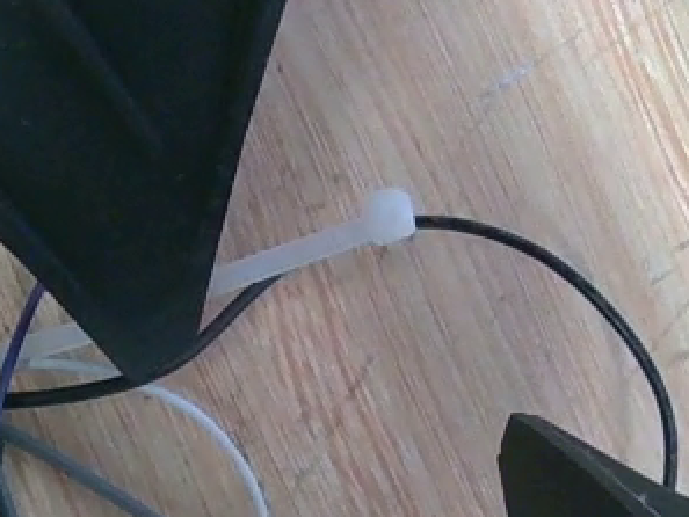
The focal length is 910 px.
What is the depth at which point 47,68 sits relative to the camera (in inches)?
4.25

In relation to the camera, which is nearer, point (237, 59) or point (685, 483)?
point (237, 59)

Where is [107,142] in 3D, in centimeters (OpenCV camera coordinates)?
(-3.1, -1.5, 11.8)

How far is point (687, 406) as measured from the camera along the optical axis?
0.785 ft

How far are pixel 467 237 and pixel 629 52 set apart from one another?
7.3 cm

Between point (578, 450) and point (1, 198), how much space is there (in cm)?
8.2

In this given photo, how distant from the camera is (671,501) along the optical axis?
4.07 inches

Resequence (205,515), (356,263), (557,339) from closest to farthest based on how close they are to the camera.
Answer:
1. (205,515)
2. (356,263)
3. (557,339)

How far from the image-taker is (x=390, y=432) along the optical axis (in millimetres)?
192

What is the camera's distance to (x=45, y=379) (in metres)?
0.157

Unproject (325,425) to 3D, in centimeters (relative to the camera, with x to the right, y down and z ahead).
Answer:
(-0.4, 3.4, 18.4)

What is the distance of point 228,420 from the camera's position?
6.83 inches

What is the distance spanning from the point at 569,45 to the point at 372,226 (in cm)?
7.6

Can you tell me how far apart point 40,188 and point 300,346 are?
7.8cm

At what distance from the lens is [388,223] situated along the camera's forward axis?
192mm

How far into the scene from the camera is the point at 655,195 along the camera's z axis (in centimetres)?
24.0

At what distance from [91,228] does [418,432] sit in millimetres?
98

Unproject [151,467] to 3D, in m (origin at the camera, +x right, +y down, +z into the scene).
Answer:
(-0.036, 0.039, 0.165)

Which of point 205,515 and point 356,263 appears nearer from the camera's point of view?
point 205,515

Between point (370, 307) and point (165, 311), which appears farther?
point (370, 307)

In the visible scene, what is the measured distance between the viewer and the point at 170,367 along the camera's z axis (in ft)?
0.476

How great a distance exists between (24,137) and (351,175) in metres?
0.091

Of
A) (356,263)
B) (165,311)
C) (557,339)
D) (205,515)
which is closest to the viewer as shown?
(165,311)
